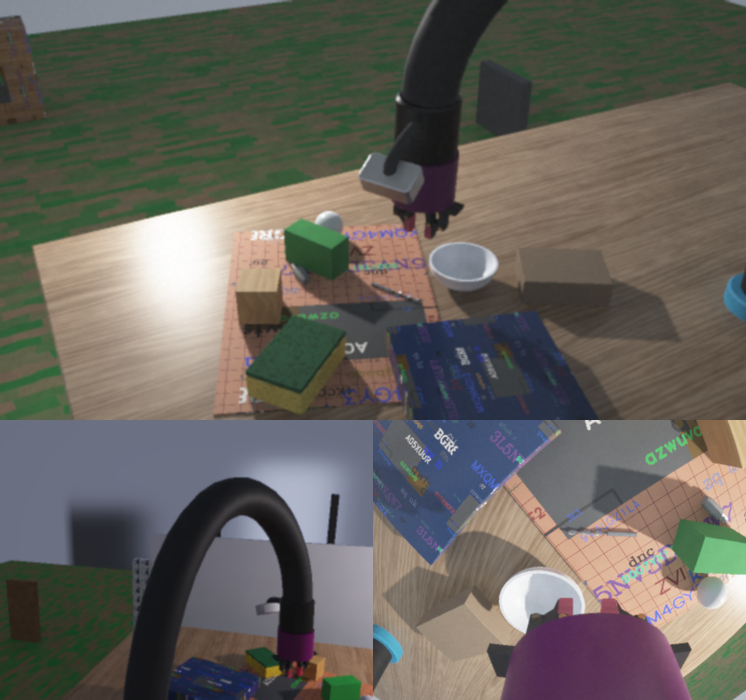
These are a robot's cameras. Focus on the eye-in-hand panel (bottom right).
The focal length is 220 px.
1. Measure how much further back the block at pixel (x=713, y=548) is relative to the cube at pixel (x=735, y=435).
The block at pixel (x=713, y=548) sits 4.5 centimeters further back.
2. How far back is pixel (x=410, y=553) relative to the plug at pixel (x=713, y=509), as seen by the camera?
Depth difference is 4.9 centimeters.
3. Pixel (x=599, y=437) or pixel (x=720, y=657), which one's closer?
That's pixel (x=599, y=437).
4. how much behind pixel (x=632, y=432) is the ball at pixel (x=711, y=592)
By about 3.8 centimeters.
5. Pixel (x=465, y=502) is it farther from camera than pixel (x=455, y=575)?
nope
